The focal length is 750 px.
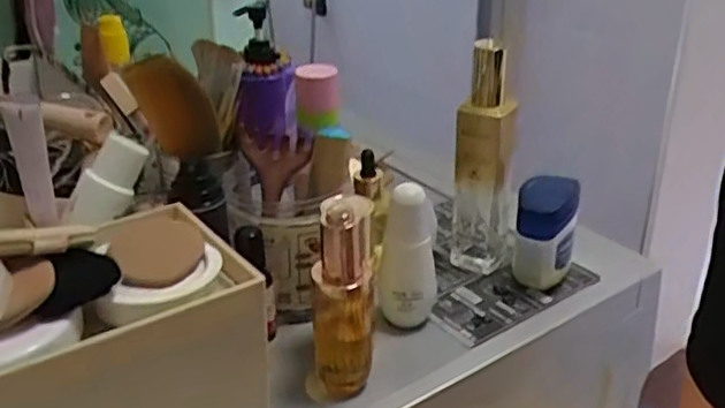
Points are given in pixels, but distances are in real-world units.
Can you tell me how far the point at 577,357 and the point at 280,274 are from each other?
0.245 meters

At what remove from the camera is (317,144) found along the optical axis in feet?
1.940

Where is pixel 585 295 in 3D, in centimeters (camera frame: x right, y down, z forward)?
(17.6, 7.2, 59.4)

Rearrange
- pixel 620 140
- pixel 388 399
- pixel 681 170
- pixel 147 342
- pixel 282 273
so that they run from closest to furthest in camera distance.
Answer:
pixel 147 342 → pixel 388 399 → pixel 282 273 → pixel 681 170 → pixel 620 140

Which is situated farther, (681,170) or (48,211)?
(681,170)

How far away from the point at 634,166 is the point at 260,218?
1.294m

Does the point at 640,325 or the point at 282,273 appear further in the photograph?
the point at 640,325

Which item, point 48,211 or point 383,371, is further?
point 48,211

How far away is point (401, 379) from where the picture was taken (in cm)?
51.2

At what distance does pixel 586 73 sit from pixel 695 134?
0.783 ft

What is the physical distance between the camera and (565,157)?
152.5 cm

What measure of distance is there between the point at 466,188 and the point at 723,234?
0.284m

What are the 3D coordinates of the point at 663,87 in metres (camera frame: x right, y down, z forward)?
(0.670, -0.260, 1.673)

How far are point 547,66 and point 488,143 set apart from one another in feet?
2.991

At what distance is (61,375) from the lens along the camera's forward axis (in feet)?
1.127

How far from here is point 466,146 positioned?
0.584 meters

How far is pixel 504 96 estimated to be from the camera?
572 millimetres

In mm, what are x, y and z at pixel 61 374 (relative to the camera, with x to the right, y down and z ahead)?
(-137, 77, 343)

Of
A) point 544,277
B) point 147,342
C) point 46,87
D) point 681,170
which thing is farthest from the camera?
point 681,170

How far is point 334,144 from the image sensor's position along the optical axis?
58.5 centimetres

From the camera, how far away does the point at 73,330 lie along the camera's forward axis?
0.362 metres

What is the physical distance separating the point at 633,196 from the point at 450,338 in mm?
1236

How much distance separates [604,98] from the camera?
155.9 centimetres
